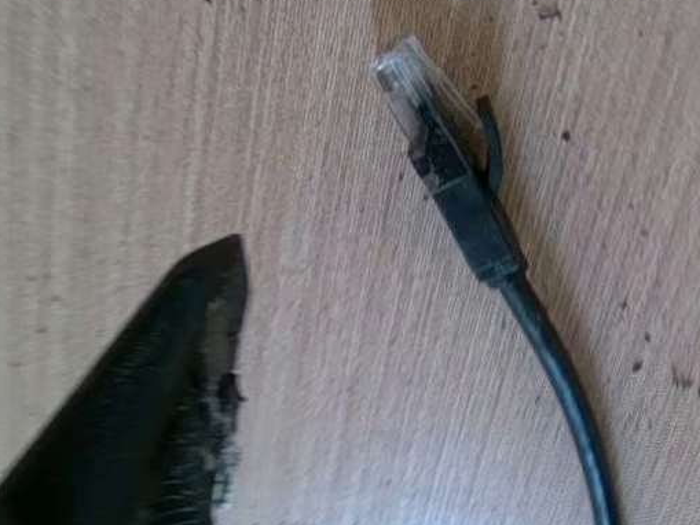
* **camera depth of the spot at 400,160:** 158 millimeters
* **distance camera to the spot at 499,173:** 150 millimeters
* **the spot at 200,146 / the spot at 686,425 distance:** 109 millimeters
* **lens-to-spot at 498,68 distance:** 151 millimeters
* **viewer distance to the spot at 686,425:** 176 millimeters
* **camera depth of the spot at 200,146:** 162 millimeters
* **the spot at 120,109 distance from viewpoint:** 161 millimeters
